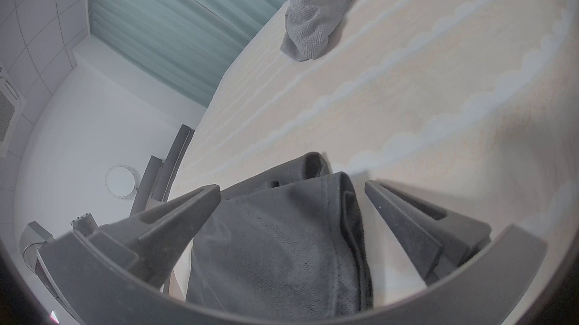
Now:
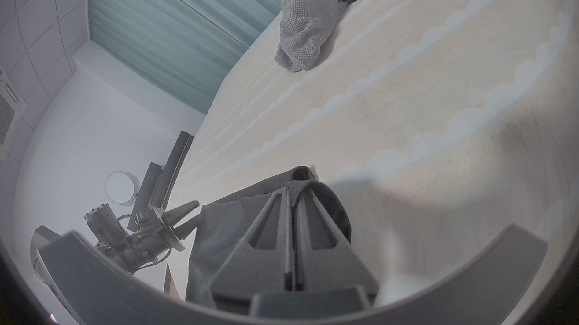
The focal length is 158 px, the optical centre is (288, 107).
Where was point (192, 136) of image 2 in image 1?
[192, 130]
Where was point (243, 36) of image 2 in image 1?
[246, 29]
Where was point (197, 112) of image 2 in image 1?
[198, 105]
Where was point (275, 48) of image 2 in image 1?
[280, 38]
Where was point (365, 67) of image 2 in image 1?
[376, 54]
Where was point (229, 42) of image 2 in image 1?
[232, 35]
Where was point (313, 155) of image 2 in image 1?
[325, 141]
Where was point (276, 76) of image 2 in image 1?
[282, 66]
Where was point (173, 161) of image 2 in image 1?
[173, 155]
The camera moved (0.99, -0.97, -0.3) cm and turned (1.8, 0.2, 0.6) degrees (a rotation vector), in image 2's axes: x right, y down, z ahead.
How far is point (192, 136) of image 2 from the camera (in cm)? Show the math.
Same point in image 1: (192, 130)
Lens distortion: too large to triangulate
Estimated depth ≈ 227.2 cm
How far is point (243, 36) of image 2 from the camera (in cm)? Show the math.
Same point in image 1: (246, 29)
Lens distortion: small
With the camera's turn undone = (246, 29) rotated by (-1.8, -0.2, -0.6) degrees = (245, 35)
Parallax in x = 245 - 243 = 2 px, too small to triangulate
Estimated depth ≈ 146.3 cm
